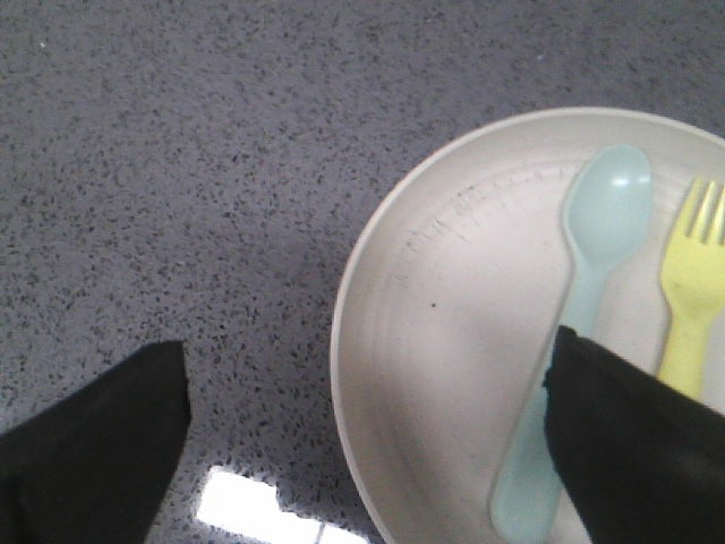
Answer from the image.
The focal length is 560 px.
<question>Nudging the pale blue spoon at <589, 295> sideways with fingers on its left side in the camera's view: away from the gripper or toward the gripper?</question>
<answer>away from the gripper</answer>
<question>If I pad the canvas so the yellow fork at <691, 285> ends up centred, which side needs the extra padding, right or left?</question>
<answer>right</answer>
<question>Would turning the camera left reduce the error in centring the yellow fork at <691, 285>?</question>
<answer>no</answer>
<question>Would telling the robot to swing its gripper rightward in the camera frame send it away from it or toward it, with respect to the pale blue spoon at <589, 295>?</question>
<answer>toward it</answer>
